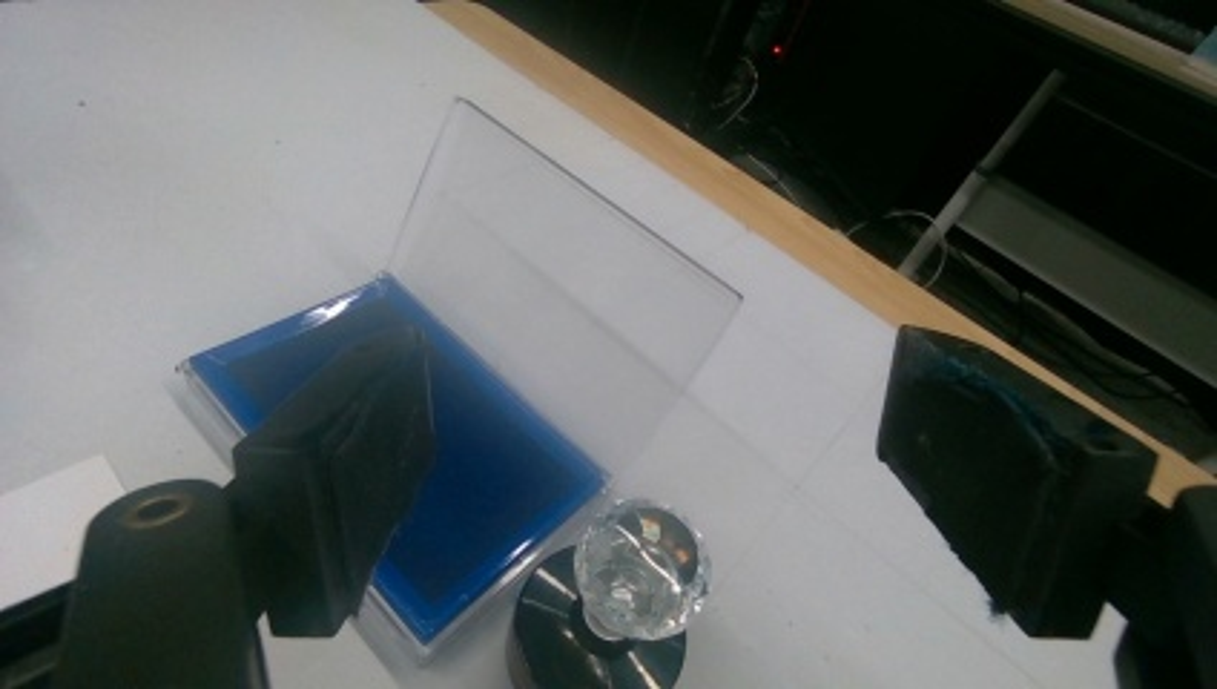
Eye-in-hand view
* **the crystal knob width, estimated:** 3cm
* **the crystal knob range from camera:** 15cm
